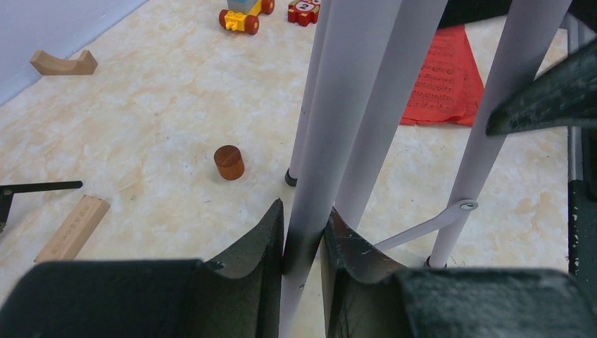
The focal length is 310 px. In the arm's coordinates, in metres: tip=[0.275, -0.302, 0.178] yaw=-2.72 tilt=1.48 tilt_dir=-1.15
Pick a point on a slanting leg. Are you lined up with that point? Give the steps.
Slanting leg: at (533, 34)
Spot straight below the gripper: (308, 291)
Offset right in the picture ≈ 0.071 m
Offset up in the picture ≈ 0.014 m
Picture right, in the arm's axes = (cos(yaw), sin(yaw)) = (cos(-2.72), sin(-2.72)) = (-0.912, -0.409)
Picture up, in the arm's axes = (-sin(yaw), cos(yaw)) = (0.409, -0.912)
Move = offset right * picture right + offset up * picture up = 0.071 * (-0.912, -0.409) + 0.014 * (0.409, -0.912) = (-0.059, -0.042) m
New position = tip + move = (0.275, -0.302) + (-0.059, -0.042) = (0.216, -0.344) m
Length of the move = sqrt((-0.059)^2 + (-0.042)^2) = 0.072 m
Lined up (within 0.02 m)? 0.072 >= 0.02, so no
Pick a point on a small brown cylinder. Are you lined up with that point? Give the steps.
Small brown cylinder: at (227, 156)
Spot straight below the gripper: (308, 291)
Offset right in the picture ≈ -0.086 m
Offset up in the picture ≈ 0.131 m
Picture right, in the arm's axes = (cos(yaw), sin(yaw)) = (cos(-2.72), sin(-2.72)) = (-0.912, -0.409)
Picture up, in the arm's axes = (-sin(yaw), cos(yaw)) = (0.409, -0.912)
Move = offset right * picture right + offset up * picture up = -0.086 * (-0.912, -0.409) + 0.131 * (0.409, -0.912) = (0.132, -0.084) m
New position = tip + move = (0.275, -0.302) + (0.132, -0.084) = (0.407, -0.386) m
Length of the move = sqrt(0.132^2 + (-0.084)^2) = 0.156 m
Lined up (within 0.02 m)? 0.156 >= 0.02, so no
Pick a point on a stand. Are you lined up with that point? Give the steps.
Stand: at (13, 189)
Spot straight below the gripper: (308, 291)
Offset right in the picture ≈ -0.281 m
Offset up in the picture ≈ 0.080 m
Picture right, in the arm's axes = (cos(yaw), sin(yaw)) = (cos(-2.72), sin(-2.72)) = (-0.912, -0.409)
Picture up, in the arm's axes = (-sin(yaw), cos(yaw)) = (0.409, -0.912)
Move = offset right * picture right + offset up * picture up = -0.281 * (-0.912, -0.409) + 0.080 * (0.409, -0.912) = (0.289, 0.042) m
New position = tip + move = (0.275, -0.302) + (0.289, 0.042) = (0.564, -0.260) m
Length of the move = sqrt(0.289^2 + 0.042^2) = 0.292 m
Lined up (within 0.02 m)? 0.292 >= 0.02, so no
